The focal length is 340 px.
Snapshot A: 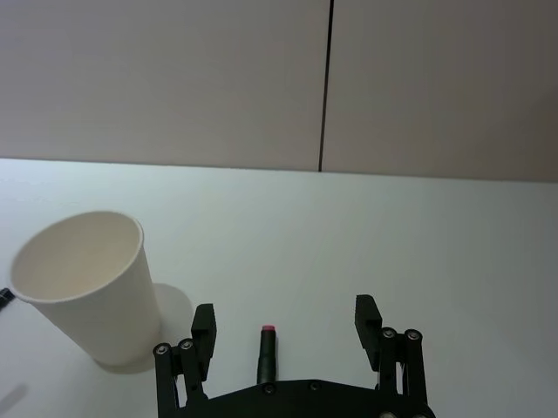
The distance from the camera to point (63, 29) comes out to 0.41m.
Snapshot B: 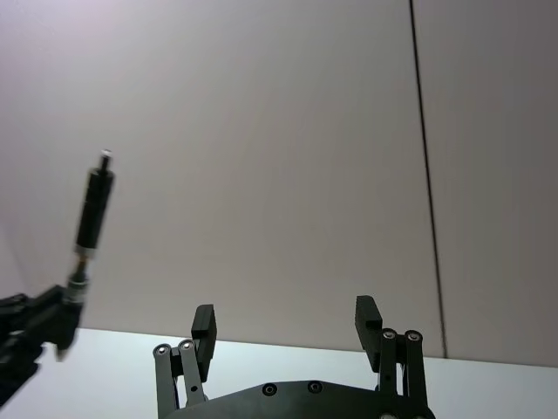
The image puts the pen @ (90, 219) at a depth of 0.18m.
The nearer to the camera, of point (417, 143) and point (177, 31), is point (417, 143).
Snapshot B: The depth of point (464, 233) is 0.44m.
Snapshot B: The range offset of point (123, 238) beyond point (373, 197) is 0.21m.
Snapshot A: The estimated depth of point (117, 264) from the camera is 0.29m.
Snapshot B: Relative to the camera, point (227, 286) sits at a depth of 0.63m.
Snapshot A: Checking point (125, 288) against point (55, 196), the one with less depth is point (125, 288).
